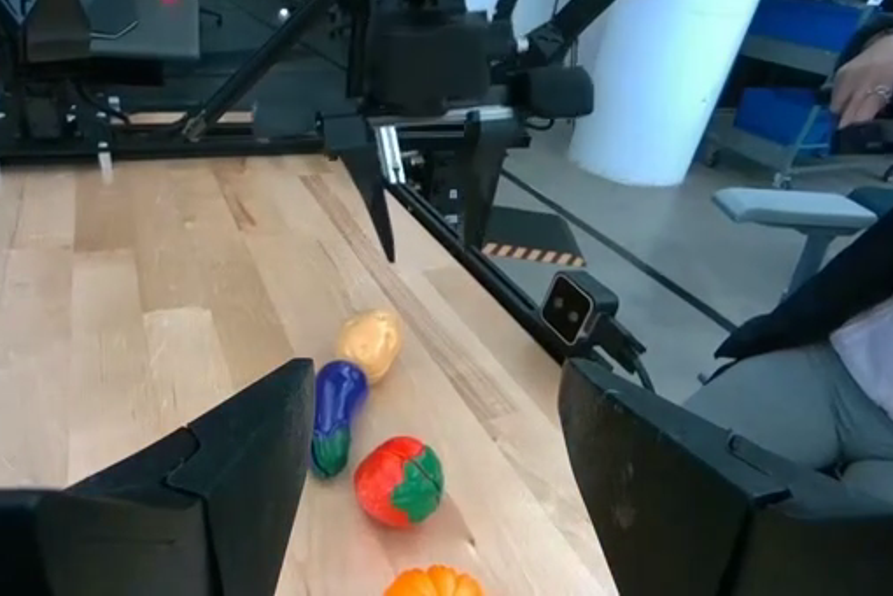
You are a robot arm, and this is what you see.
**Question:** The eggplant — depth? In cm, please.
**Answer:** 33.5 cm

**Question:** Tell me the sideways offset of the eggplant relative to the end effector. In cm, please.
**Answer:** left by 3.8 cm

